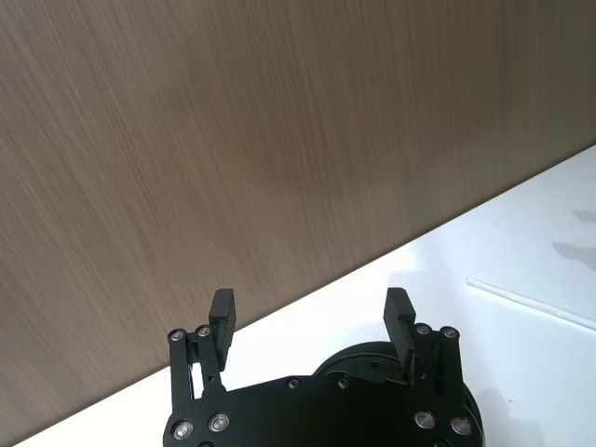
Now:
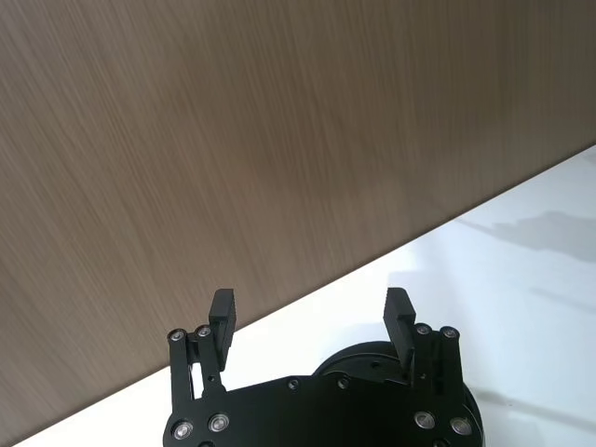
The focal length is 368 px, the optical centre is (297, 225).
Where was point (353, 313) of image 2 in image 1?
[353, 313]
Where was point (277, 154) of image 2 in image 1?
[277, 153]
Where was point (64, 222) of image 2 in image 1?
[64, 222]
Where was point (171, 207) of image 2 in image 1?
[171, 207]
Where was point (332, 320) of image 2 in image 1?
[333, 320]
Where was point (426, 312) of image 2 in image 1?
[426, 312]
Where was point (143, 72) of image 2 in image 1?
[143, 71]
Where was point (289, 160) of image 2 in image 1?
[289, 160]
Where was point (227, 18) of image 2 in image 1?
[227, 17]
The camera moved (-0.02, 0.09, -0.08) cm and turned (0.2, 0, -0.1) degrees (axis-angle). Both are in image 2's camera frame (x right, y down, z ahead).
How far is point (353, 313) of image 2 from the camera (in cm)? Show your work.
Same point in image 1: (353, 313)
Lens distortion: small
With the camera's turn undone = (353, 313) rotated by (-0.2, 0, 0.1) degrees = (353, 314)
Disparity in y = 314 - 313 = 1 px, too small to triangulate
Depth ≈ 39.2 cm
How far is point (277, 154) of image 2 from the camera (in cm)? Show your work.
Same point in image 1: (277, 153)
Lens distortion: small
With the camera's turn undone = (277, 153) rotated by (-0.2, 0, 0.1) degrees = (277, 154)
Disparity in x = 277 - 277 = 0 px, too small to triangulate
Depth ≈ 37.8 cm
